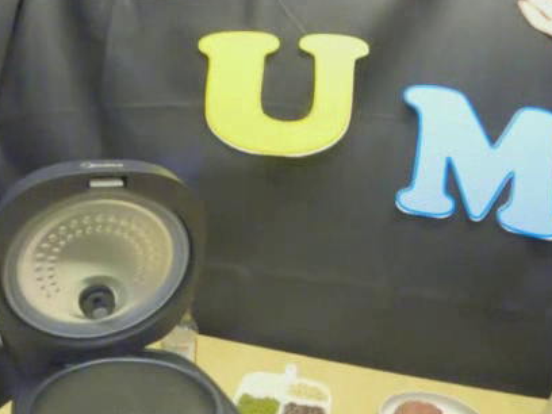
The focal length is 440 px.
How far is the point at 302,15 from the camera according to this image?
882mm

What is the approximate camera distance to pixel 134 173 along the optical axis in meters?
0.390

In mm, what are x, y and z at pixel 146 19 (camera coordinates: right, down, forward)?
(-272, -528, 912)

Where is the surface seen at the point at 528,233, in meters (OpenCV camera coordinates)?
(0.563, 0.023, 0.857)

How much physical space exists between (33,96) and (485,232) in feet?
3.552

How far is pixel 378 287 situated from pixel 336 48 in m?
0.593

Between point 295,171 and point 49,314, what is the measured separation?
0.615 metres

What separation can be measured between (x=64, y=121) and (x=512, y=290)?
1.104 meters

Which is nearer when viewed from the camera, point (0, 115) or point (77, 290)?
point (77, 290)

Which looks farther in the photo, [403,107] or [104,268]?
[403,107]

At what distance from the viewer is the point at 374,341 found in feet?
2.977

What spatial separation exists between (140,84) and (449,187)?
0.707m

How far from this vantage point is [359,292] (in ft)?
2.972

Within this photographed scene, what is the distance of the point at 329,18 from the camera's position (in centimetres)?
87.7

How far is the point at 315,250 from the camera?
91.0 cm

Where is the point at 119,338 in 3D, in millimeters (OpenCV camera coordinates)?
(-180, 166, 450)

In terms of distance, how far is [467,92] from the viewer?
856mm

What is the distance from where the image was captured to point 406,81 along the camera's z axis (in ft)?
2.854

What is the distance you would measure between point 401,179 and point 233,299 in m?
0.472

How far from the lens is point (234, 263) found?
36.61 inches

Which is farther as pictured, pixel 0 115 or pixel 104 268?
pixel 0 115
